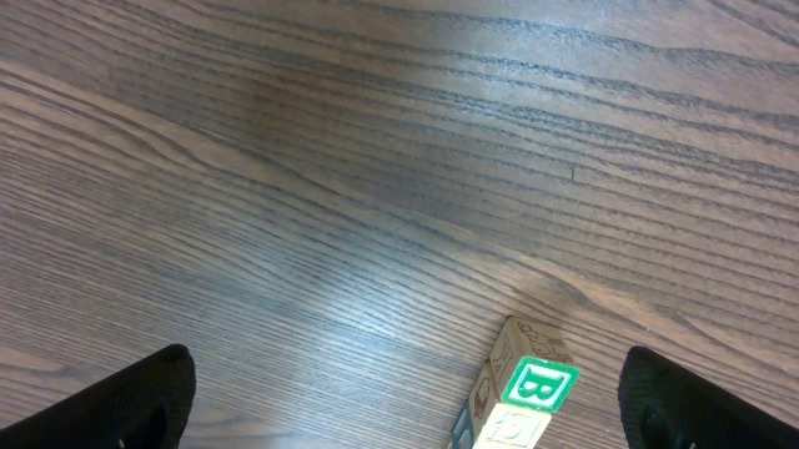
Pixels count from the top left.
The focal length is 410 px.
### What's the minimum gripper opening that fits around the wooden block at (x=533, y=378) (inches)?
Around 1.7 inches, I'd say.

